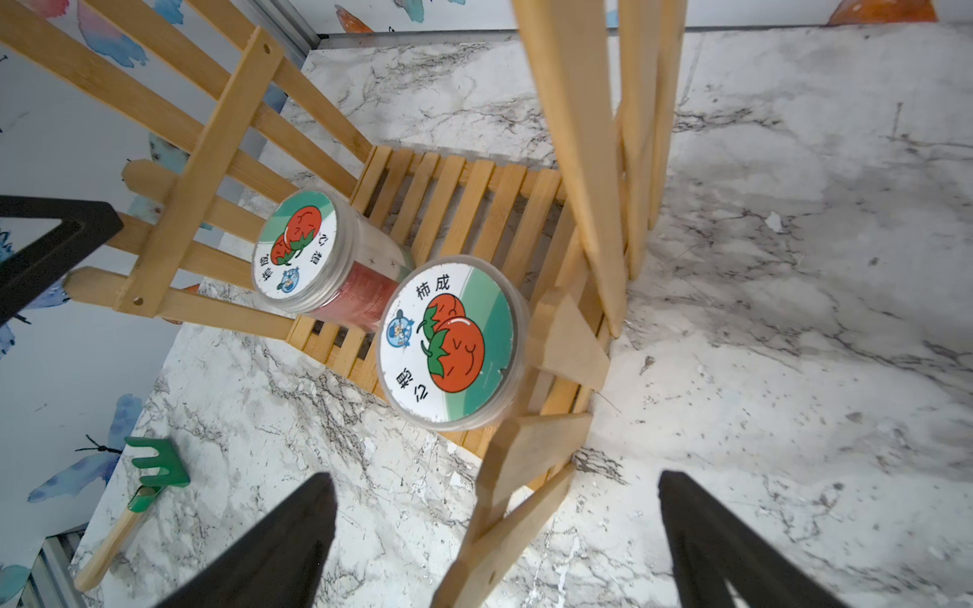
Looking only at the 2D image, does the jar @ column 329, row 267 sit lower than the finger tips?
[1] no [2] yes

[1]

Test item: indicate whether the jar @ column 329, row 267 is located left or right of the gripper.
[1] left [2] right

[1]

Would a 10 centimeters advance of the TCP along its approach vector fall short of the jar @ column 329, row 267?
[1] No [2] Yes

[2]

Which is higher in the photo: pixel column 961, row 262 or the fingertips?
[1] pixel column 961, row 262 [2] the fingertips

[1]

